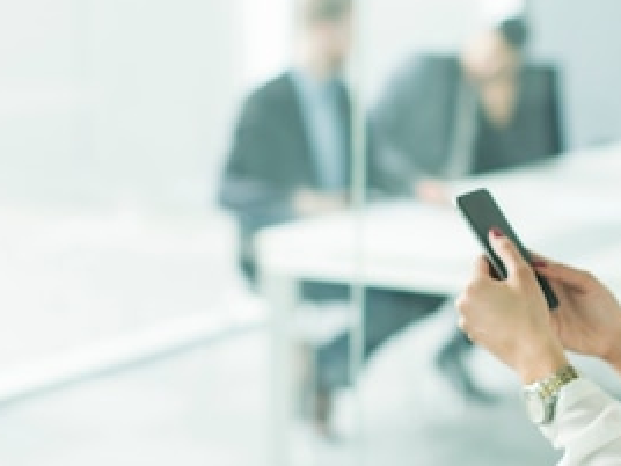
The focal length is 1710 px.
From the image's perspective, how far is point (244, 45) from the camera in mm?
4429

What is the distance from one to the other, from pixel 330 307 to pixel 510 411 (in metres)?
0.84

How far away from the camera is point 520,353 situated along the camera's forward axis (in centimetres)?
141

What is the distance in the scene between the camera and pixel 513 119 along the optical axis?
135 inches

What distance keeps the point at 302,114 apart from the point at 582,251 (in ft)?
6.00

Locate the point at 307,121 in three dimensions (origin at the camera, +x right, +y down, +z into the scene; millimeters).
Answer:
(-7, -255, 3946)

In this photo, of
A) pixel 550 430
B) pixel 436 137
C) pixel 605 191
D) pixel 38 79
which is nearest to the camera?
pixel 550 430

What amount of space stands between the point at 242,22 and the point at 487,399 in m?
1.47

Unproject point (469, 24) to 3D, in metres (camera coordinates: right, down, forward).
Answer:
(0.33, -0.44, 3.59)

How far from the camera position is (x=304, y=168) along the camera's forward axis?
400 centimetres

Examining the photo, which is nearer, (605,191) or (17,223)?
(605,191)

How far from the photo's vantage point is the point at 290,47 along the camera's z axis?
4051mm

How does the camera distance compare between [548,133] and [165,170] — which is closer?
[548,133]

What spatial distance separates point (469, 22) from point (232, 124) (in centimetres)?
96

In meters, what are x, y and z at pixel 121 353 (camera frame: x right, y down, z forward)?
(-0.48, 0.31, 4.46)

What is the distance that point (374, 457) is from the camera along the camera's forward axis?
384cm

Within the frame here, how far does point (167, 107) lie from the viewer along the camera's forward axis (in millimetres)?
4473

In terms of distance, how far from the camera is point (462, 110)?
3.55m

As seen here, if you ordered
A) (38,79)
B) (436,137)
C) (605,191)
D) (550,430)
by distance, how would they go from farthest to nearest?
(38,79), (436,137), (605,191), (550,430)

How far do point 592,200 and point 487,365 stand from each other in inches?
23.2

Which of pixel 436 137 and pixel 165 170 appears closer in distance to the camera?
pixel 436 137

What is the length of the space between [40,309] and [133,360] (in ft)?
1.01

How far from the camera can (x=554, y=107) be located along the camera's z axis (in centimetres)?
333
